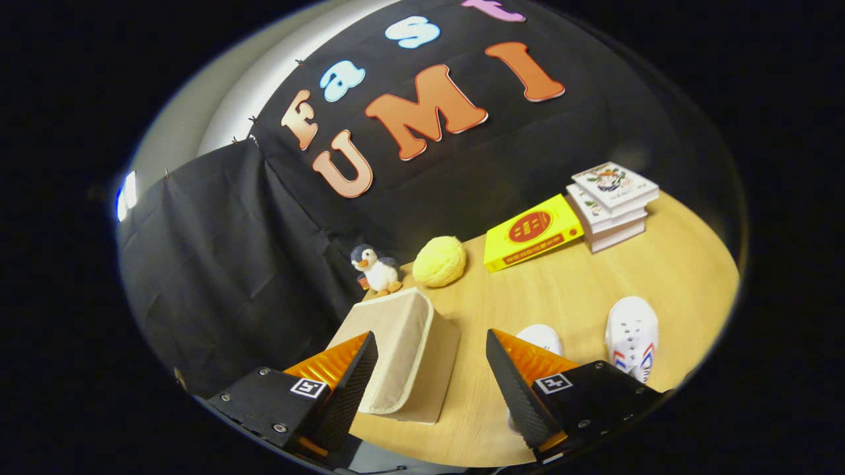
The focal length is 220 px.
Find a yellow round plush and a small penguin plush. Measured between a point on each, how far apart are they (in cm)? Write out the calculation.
Yellow round plush: pixel (441, 258), depth ≈ 56.1 cm
Small penguin plush: pixel (377, 266), depth ≈ 72.8 cm
Gap in the image plane ≈ 21.6 cm
Depth gap = 72.8 - 56.1 = 16.7 cm
Distance = √(gap in the image plane² + depth gap²) = √(21.6² + 16.7²) = 27.3 cm
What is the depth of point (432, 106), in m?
0.571
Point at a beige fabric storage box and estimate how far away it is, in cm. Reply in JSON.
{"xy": [418, 337], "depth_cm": 29.0}
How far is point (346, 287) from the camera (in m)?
1.102
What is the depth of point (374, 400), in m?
0.187
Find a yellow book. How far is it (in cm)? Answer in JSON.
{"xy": [544, 228], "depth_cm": 45.4}
